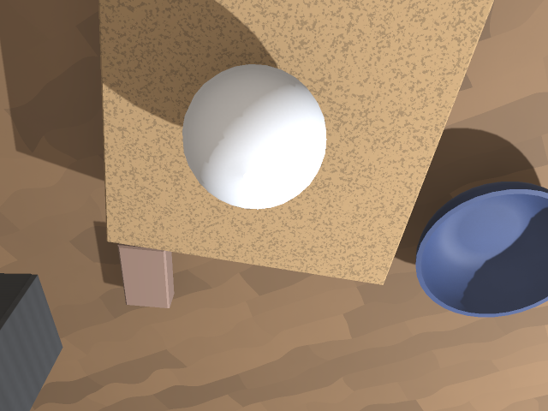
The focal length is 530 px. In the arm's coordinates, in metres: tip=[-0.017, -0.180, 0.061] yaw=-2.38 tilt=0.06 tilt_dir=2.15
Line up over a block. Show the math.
Block: at (146, 276)
Spot straight below the gripper: (315, 51)
Error right in the picture ≈ -0.105 m
Error up in the picture ≈ -0.156 m
Picture right, in the arm's axes = (cos(yaw), sin(yaw)) = (cos(-2.38), sin(-2.38)) = (-0.724, -0.690)
Picture up, in the arm's axes = (-sin(yaw), cos(yaw)) = (0.690, -0.724)
Move = error right × picture right + error up × picture up = -0.105 × (-0.724, -0.690) + (-0.156) × (0.690, -0.724) = (-0.032, 0.185) m
Goal = tip + move = (-0.017, -0.180) + (-0.032, 0.185) = (-0.049, 0.005) m
Distance to move = √((-0.032)² + 0.185²) = 0.188 m
Already lined up (within 0.02 m)? 0.188 ≥ 0.02, so no
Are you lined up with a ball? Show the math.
Ball: at (254, 136)
Spot straight below the gripper: (315, 51)
Error right in the picture ≈ -0.020 m
Error up in the picture ≈ -0.011 m
Picture right, in the arm's axes = (cos(yaw), sin(yaw)) = (cos(-2.38), sin(-2.38)) = (-0.724, -0.690)
Picture up, in the arm's axes = (-sin(yaw), cos(yaw)) = (0.690, -0.724)
Move = error right × picture right + error up × picture up = -0.020 × (-0.724, -0.690) + (-0.011) × (0.690, -0.724) = (0.007, 0.022) m
Goal = tip + move = (-0.017, -0.180) + (0.007, 0.022) = (-0.010, -0.158) m
Distance to move = √(0.007² + 0.022²) = 0.023 m
Lined up (within 0.02 m)? 0.023 ≥ 0.02, so no
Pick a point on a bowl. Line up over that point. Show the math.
Bowl: at (501, 249)
Spot straight below the gripper: (315, 51)
Error right in the picture ≈ 0.117 m
Error up in the picture ≈ -0.140 m
Picture right, in the arm's axes = (cos(yaw), sin(yaw)) = (cos(-2.38), sin(-2.38)) = (-0.724, -0.690)
Picture up, in the arm's axes = (-sin(yaw), cos(yaw)) = (0.690, -0.724)
Move = error right × picture right + error up × picture up = 0.117 × (-0.724, -0.690) + (-0.140) × (0.690, -0.724) = (-0.181, 0.021) m
Goal = tip + move = (-0.017, -0.180) + (-0.181, 0.021) = (-0.198, -0.159) m
Distance to move = √((-0.181)² + 0.021²) = 0.182 m
Already lined up (within 0.02 m)? 0.182 ≥ 0.02, so no
